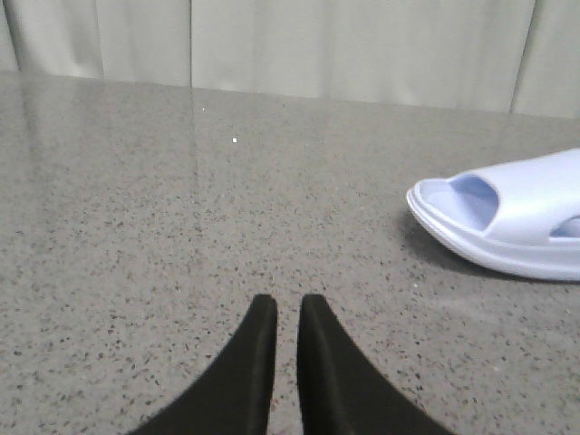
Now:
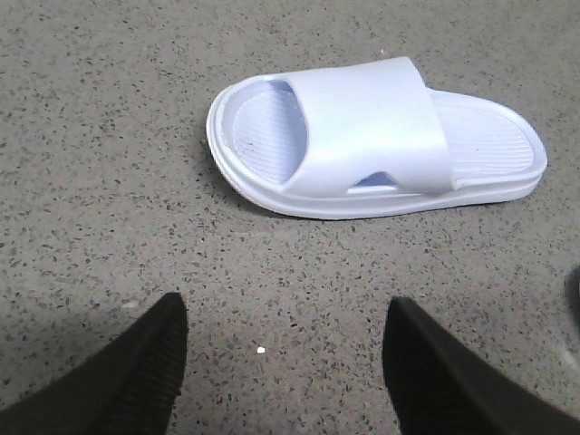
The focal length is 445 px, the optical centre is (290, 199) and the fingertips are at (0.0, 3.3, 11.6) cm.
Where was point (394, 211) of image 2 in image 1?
out of view
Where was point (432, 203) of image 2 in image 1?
out of view
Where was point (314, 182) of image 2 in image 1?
[514, 227]
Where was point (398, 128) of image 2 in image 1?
out of view
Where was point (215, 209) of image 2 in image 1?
[421, 267]
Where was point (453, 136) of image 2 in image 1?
out of view
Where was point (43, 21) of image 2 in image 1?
[279, 172]
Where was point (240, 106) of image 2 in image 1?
[431, 193]
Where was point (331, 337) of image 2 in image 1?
[574, 369]
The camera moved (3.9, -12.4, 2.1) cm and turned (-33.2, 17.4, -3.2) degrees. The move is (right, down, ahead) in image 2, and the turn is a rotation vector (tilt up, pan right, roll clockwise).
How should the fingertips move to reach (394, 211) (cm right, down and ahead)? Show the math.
In image 1: out of view, so can't triangulate
Depth by eye ≈ 27.0 cm
Right of the camera = (x − centre x) × depth ÷ focal length = (394 − 290) × 27.0 ÷ 445 = 6.3 cm
Down from the camera = (y − centre y) × depth ÷ focal length = (211 − 199) × 27.0 ÷ 445 = 0.7 cm
Offset = (right, down, depth) − fingertips = (6.3, 0.7, 27.0) − (0.0, 3.3, 11.6) = (6.3, -2.6, 15.4) cm
Is that point where the fingertips would close? no
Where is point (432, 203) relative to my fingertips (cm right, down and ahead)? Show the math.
In image 1: out of view, so can't triangulate
Depth by eye ≈ 27.7 cm
Right of the camera = (x − centre x) × depth ÷ focal length = (432 − 290) × 27.7 ÷ 445 = 8.8 cm
Down from the camera = (y − centre y) × depth ÷ focal length = (203 − 199) × 27.7 ÷ 445 = 0.2 cm
Offset = (right, down, depth) − fingertips = (8.8, 0.2, 27.7) − (0.0, 3.3, 11.6) = (8.8, -3.1, 16.1) cm
Is that point where the fingertips would close? no
